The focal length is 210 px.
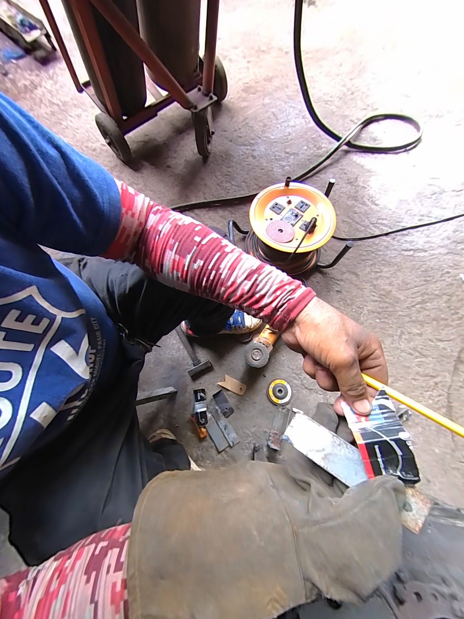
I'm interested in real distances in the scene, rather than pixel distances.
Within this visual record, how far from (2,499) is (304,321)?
496 millimetres

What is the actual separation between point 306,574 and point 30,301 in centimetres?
30.6

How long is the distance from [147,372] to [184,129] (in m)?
1.340

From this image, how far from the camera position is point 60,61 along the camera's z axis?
1.496m

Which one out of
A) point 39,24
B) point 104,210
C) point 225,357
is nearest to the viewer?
point 104,210

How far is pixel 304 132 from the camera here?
1153 millimetres

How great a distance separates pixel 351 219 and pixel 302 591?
1.115m

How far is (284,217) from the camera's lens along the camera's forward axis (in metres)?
0.735

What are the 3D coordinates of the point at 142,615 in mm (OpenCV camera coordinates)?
(-66, 227, 156)

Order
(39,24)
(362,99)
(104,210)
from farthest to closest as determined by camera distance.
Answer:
(39,24)
(362,99)
(104,210)

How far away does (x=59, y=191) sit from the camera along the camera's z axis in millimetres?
174

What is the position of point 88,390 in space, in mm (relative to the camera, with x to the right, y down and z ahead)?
(-202, 114, 295)

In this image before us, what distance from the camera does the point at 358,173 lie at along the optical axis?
1.035m

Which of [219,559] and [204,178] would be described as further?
[204,178]

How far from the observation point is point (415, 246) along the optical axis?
0.891 metres

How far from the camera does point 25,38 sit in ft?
4.821

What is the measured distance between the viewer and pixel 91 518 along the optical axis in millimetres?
244

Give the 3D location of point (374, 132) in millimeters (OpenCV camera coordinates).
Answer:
(765, -949, 1123)

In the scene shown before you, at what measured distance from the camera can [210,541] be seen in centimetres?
17.4

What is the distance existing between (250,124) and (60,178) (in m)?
1.473

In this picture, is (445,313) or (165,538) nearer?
(165,538)

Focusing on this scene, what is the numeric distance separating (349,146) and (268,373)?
1211 mm

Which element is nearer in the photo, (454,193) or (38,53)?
(454,193)
